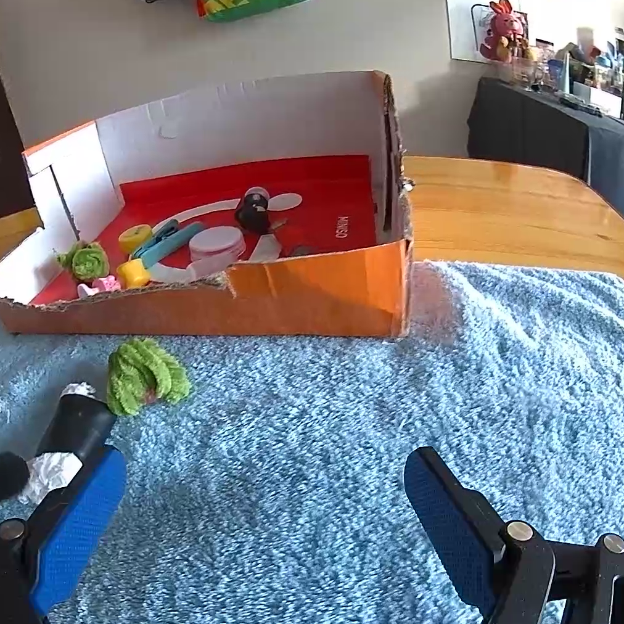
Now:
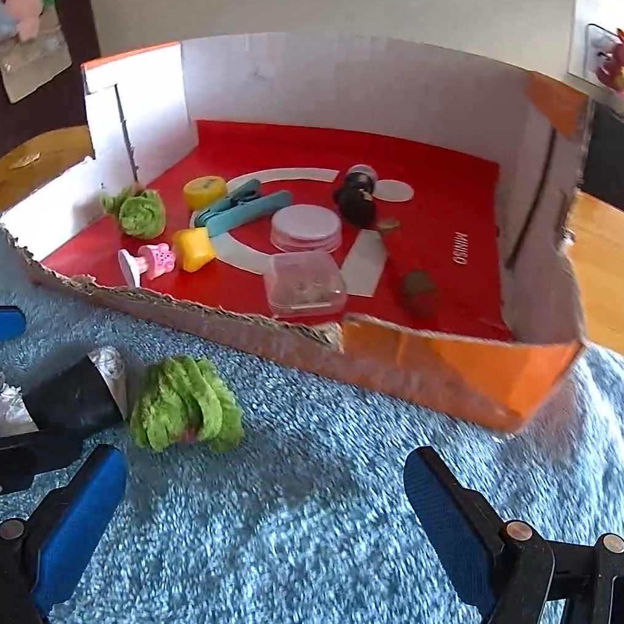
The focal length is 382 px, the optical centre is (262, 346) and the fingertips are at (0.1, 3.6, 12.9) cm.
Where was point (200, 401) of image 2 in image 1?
[151, 367]
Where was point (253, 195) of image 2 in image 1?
[172, 230]
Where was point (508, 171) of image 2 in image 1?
[375, 158]
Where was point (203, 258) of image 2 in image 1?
[141, 280]
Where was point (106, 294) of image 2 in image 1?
[75, 306]
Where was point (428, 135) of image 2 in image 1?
[308, 149]
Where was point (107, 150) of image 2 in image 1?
[52, 220]
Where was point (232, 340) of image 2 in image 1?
[168, 323]
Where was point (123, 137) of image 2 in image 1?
[63, 208]
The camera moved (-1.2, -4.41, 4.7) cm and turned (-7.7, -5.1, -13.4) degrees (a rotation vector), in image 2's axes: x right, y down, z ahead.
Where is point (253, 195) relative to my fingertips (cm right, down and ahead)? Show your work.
Match in image 1: (172, 230)
Lens distortion: small
Corrected for the turn = (172, 230) rotated by (7.7, 5.1, 13.4) degrees = (240, 159)
Shift in y = 159 - 195 = -36 px
Pixels from centre = 159 - 346 = -187 px
Depth = (focal length * move down - pixels from centre * move ahead) / shift = (382 * (-4.41) - (-187) * 4.7) / (-36) = (-1684.62 - (-878.9)) / (-36) = -805.72 / (-36) = 22.4 cm
Right of the camera: about -0.6 cm
Down from the camera: about -9.4 cm
Offset = (right, down, depth) - fingertips = (-0.6, -9.4, 22.4) - (0.1, 3.6, 12.9) = (-0.7, -13.0, 9.5) cm
Between the fingers? no
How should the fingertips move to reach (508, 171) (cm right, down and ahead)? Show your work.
Match in image 1: (375, 158)
Lens distortion: too large to triangulate
Estimated depth: about 20.7 cm
Right of the camera: about 17.3 cm
Down from the camera: about -12.4 cm
Offset = (right, down, depth) - fingertips = (17.3, -12.4, 20.7) - (0.1, 3.6, 12.9) = (17.2, -16.0, 7.8) cm
Between the fingers? no
